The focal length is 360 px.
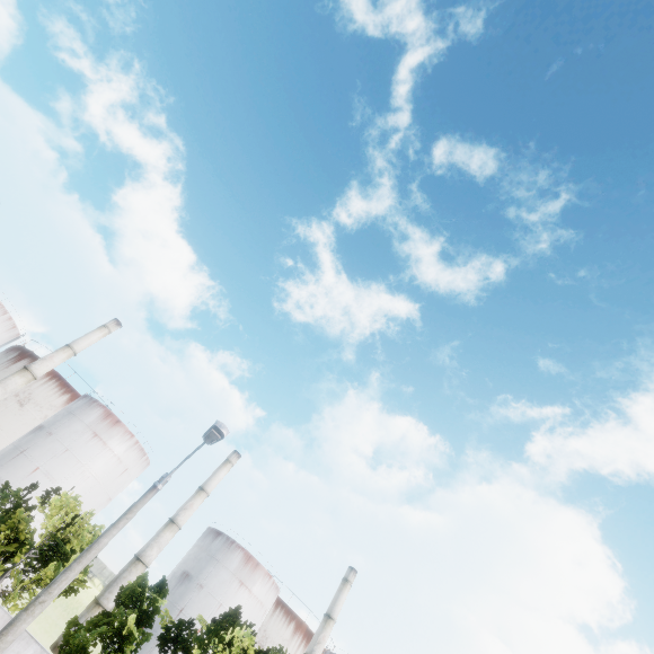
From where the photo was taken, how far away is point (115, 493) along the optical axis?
4553cm

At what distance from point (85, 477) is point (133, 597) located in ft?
87.2

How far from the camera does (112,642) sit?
64.4ft

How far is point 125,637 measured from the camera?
63.2 feet

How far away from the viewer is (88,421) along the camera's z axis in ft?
144

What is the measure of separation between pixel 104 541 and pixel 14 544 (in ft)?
37.0

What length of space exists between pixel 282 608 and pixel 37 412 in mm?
64168

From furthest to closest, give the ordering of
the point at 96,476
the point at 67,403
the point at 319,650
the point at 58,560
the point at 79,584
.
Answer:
the point at 67,403, the point at 319,650, the point at 96,476, the point at 58,560, the point at 79,584

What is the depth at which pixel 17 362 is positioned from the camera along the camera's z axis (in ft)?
250

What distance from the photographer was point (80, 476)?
4131 centimetres

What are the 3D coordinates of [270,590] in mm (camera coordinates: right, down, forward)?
(-7256, 33367, 46869)

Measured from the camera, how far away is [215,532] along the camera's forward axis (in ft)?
160

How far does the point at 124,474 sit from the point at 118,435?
16.3ft

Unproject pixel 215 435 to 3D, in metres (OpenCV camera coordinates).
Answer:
(-3.02, 2.94, 9.90)

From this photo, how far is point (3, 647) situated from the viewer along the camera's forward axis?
7909mm

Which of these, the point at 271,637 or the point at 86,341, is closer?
the point at 86,341

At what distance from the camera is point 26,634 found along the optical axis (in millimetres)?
14705

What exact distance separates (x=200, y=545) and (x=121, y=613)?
31722mm

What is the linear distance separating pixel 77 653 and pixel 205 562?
3105cm

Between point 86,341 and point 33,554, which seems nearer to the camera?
point 33,554

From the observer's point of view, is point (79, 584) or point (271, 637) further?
point (271, 637)

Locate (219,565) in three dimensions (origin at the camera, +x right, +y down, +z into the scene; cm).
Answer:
(-1323, 2919, 4524)

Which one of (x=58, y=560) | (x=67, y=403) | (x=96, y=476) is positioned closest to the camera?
(x=58, y=560)
